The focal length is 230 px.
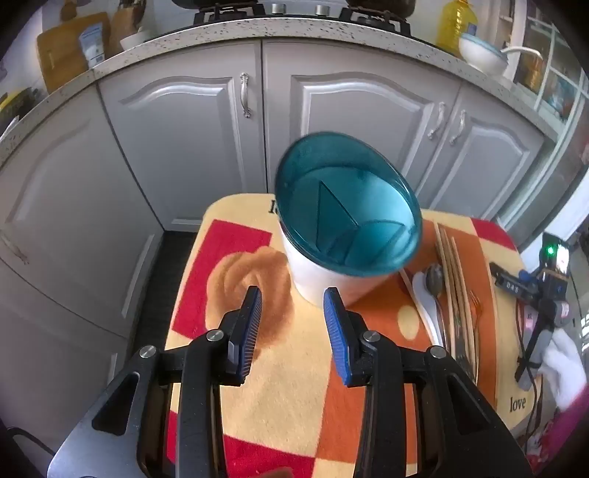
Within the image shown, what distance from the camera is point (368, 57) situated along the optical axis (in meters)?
0.316

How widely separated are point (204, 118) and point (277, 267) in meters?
0.412

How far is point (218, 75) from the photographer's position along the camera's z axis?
1.191 feet

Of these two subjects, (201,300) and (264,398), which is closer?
(264,398)

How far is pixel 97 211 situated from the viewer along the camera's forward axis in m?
0.448

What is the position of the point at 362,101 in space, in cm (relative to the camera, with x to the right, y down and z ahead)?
(15.2, -29.9, 40.4)

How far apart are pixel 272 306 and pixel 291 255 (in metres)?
0.093

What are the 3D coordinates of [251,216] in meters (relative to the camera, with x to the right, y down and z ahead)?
(-0.056, -0.034, 0.312)

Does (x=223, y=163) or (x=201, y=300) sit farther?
(x=223, y=163)

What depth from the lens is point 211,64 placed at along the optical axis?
0.339 meters

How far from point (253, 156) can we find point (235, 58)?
0.261 m

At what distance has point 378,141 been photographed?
0.483m

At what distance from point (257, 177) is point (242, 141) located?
0.397 ft

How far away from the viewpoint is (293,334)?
22.2 cm

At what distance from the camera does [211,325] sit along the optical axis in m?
0.222

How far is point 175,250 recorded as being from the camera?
0.810 metres

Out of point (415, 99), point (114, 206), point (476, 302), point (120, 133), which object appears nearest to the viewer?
point (476, 302)

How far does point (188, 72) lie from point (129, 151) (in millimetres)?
320

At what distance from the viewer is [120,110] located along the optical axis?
392 millimetres

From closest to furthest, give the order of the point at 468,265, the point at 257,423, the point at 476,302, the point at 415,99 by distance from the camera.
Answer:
the point at 257,423 → the point at 476,302 → the point at 468,265 → the point at 415,99

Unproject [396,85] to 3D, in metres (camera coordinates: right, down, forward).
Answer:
(0.220, -0.327, 0.357)

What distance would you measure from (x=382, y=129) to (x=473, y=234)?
1.015ft

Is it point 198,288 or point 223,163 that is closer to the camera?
point 198,288
